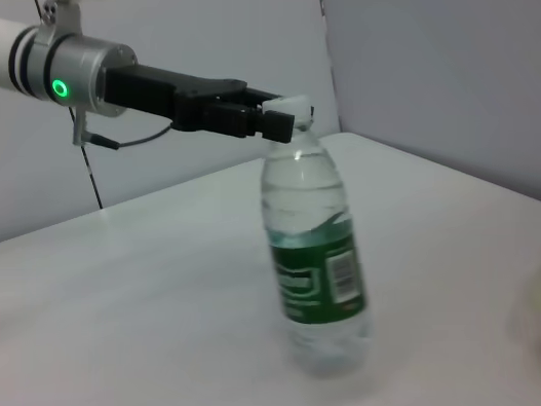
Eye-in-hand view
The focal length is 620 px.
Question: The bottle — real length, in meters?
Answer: About 0.213 metres

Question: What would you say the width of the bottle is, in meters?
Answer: About 0.058 metres

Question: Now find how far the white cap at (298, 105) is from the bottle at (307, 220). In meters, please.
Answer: About 0.078 metres

